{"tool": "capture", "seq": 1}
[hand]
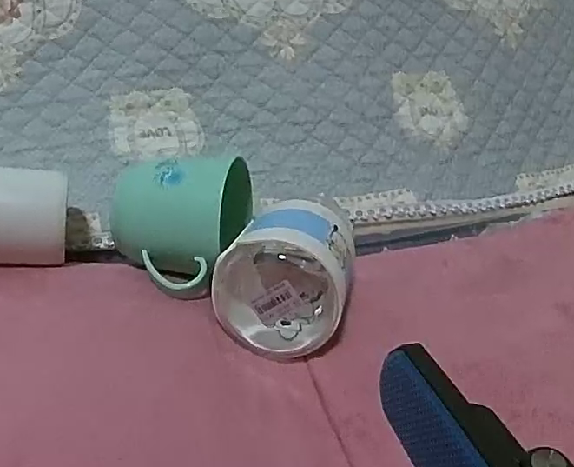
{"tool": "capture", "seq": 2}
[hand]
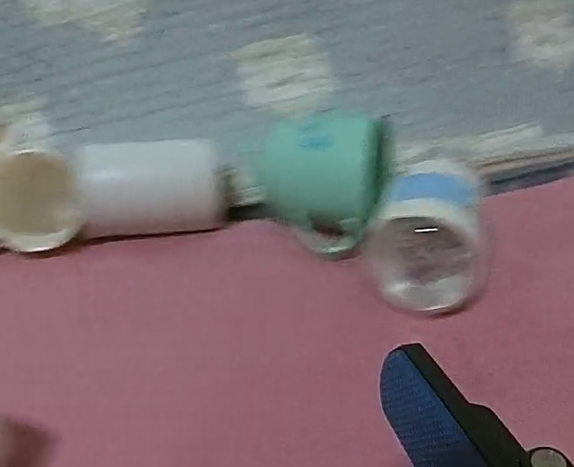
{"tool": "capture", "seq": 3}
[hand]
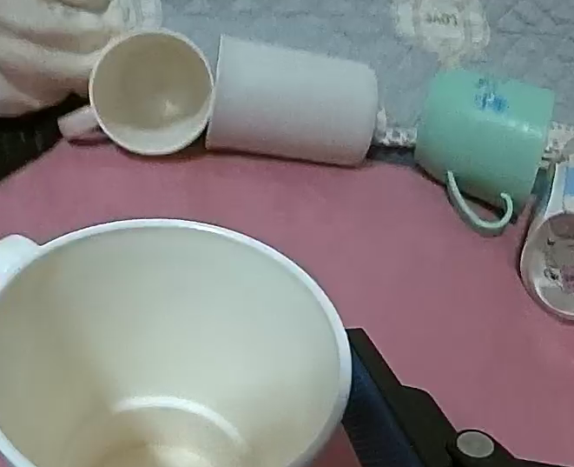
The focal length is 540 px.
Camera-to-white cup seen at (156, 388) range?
The camera is 15.2cm from the white cup seen at (156, 388).

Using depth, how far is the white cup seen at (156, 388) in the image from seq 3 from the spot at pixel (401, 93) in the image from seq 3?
Just about 34.2cm.

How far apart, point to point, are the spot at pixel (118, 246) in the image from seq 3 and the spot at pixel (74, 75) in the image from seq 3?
About 24.9cm.

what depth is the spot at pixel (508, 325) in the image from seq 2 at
Roughly 33.0cm from the viewpoint.

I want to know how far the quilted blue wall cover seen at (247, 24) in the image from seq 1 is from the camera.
Around 51.1cm.

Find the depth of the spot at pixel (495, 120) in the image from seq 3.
It's roughly 32.6cm from the lens.

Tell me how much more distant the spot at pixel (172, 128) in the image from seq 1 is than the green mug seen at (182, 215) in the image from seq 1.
It's 13.7cm deeper.

